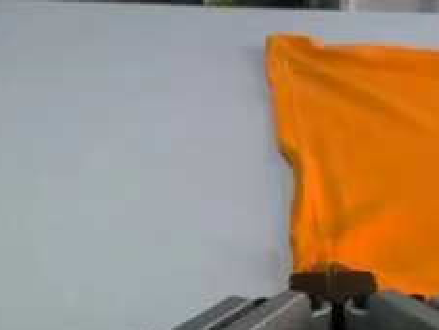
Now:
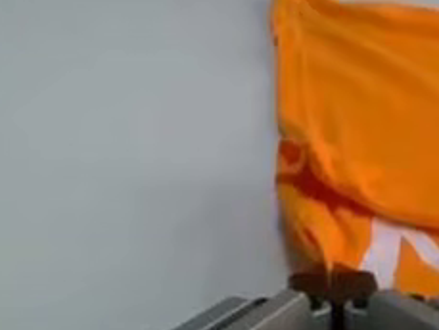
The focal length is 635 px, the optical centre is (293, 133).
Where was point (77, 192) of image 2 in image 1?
[118, 260]
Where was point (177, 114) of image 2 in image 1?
[198, 183]
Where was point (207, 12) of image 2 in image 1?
[219, 85]
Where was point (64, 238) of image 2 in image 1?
[110, 301]
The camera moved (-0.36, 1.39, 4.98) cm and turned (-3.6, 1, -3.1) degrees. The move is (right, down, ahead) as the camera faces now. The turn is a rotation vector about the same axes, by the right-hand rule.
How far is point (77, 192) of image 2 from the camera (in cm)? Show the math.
Same point in image 1: (118, 260)
Lens distortion: small
Corrected for the turn = (118, 260) rotated by (3.6, -1, 3.1) degrees = (102, 210)
Parallax in x = 102 - 77 = 25 px
Pixels from centre = 102 - 293 = -191 px
Depth = (focal length * move right - pixels from centre * move ahead) / parallax = (635 * (-0.36) - (-191) * 4.98) / 25 = (-228.6 - (-951.18)) / 25 = 722.58 / 25 = 28.9 cm
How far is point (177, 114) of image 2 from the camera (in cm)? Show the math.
Same point in image 1: (198, 183)
Lens distortion: small
Corrected for the turn = (198, 183) rotated by (3.6, -1, 3.1) degrees = (185, 138)
Parallax in y = 138 - 114 = 24 px
Pixels from centre = 138 - 133 = 5 px
Depth = (focal length * move down - pixels from centre * move ahead) / parallax = (635 * 1.39 - 5 * 4.98) / 24 = (882.65 - 24.9) / 24 = 857.75 / 24 = 35.7 cm
